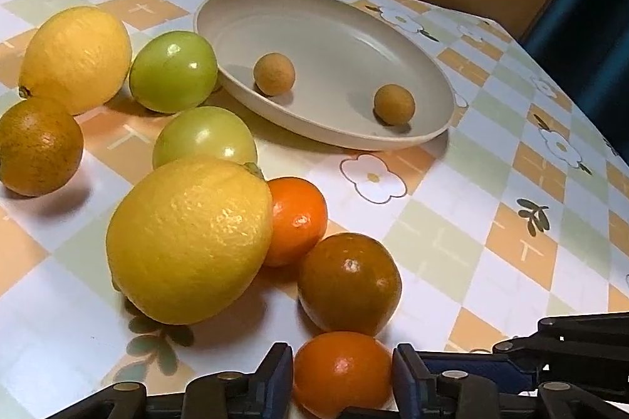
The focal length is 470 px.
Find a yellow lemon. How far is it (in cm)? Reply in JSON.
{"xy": [188, 237], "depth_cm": 14.3}
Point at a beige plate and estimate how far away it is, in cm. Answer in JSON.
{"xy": [341, 51], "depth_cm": 35.8}
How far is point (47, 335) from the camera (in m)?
0.152
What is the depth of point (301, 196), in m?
0.199
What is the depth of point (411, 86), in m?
0.360
